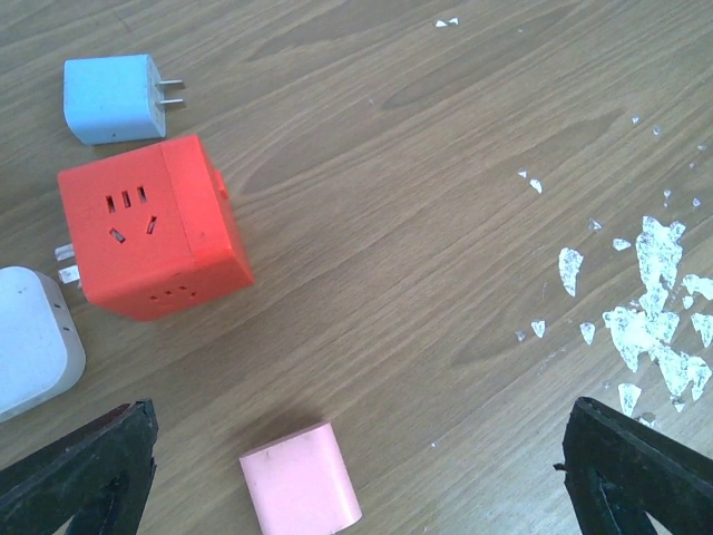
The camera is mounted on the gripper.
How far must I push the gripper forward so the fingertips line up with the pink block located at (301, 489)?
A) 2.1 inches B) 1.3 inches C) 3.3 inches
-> A
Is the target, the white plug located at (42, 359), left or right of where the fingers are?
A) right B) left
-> B
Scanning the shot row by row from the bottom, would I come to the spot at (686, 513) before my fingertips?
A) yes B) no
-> A
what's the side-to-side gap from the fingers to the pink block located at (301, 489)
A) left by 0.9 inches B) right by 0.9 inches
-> A
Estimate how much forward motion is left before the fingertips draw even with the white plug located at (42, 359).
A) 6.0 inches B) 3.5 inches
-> B
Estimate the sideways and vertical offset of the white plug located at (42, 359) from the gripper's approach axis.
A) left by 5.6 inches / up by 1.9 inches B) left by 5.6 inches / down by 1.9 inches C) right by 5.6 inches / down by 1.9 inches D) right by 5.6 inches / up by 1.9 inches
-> B
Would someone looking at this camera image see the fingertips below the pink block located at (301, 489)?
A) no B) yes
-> A
